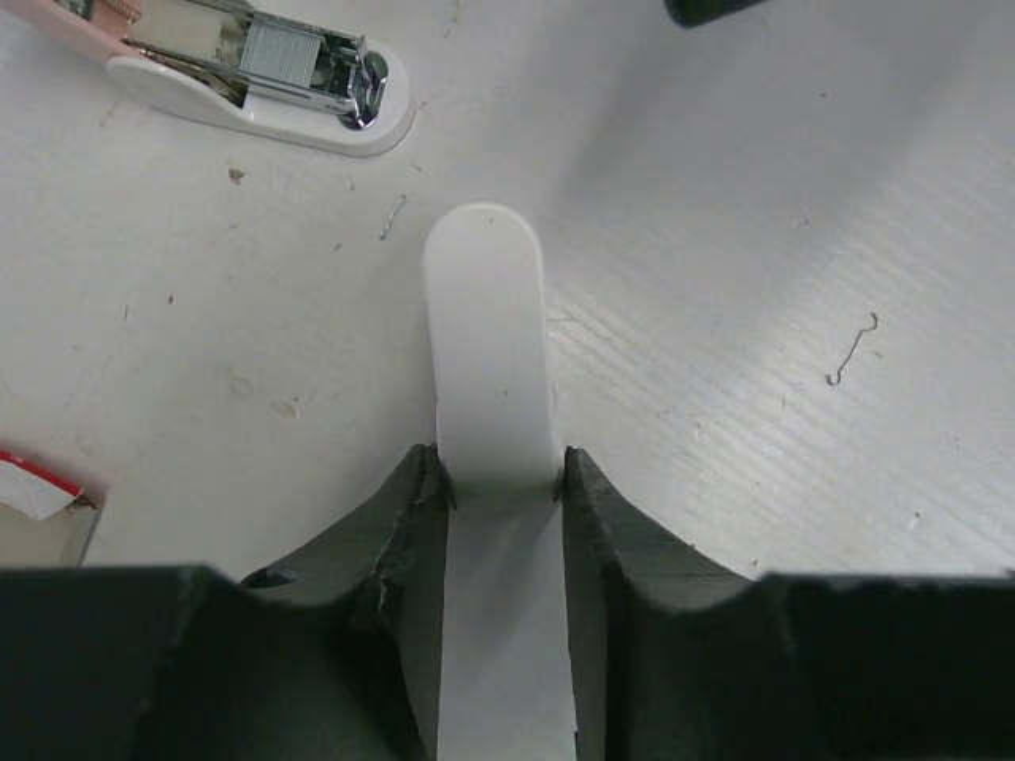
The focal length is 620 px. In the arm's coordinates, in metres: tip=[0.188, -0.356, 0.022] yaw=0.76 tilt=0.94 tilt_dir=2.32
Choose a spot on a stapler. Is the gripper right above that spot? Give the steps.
Stapler: pixel (227, 64)
Going straight down, the gripper lands at: (508, 462)
Error right in the picture ≈ -0.063 m
Error up in the picture ≈ 0.090 m
Picture right, in the arm's axes = (cos(yaw), sin(yaw)) = (cos(0.76), sin(0.76)) = (0.725, 0.689)
Picture up, in the arm's axes = (-sin(yaw), cos(yaw)) = (-0.689, 0.725)
Move = error right × picture right + error up × picture up = -0.063 × (0.725, 0.689) + 0.090 × (-0.689, 0.725) = (-0.108, 0.022) m
Target = tip + move = (0.188, -0.356) + (-0.108, 0.022) = (0.080, -0.334) m
Length of the move = √((-0.108)² + 0.022²) = 0.110 m
Lined up (within 0.02 m)? 0.110 ≥ 0.02, so no
